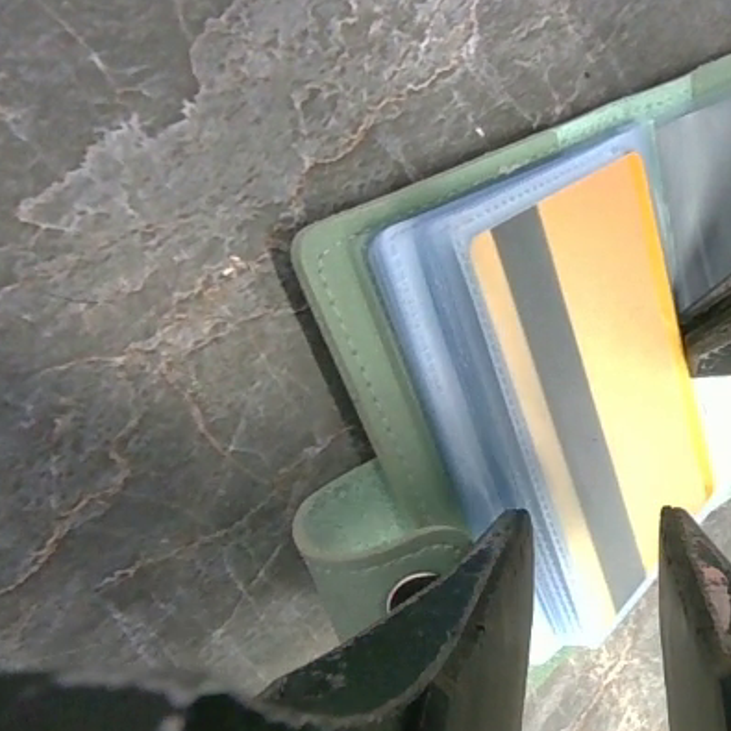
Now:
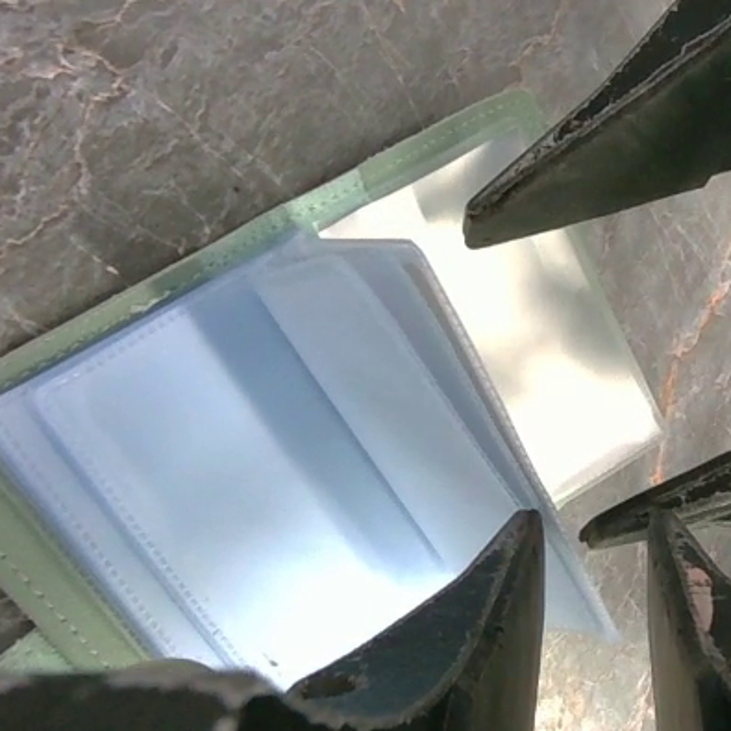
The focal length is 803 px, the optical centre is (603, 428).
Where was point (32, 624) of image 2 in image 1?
[372, 454]
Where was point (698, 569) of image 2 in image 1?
on the gripper
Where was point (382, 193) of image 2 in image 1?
[704, 103]
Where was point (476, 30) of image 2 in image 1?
out of view
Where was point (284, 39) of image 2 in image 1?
out of view
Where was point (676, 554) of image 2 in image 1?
on the gripper
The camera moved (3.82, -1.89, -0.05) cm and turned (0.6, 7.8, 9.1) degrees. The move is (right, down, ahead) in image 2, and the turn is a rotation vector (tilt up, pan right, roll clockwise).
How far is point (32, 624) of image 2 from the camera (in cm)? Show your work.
In image 1: (372, 454)
Lens distortion: too large to triangulate
Depth by eye ~ 13.6 cm
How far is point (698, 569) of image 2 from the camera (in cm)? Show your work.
In image 1: it moves with the camera, so can't triangulate
Depth by eye ~ 11.2 cm
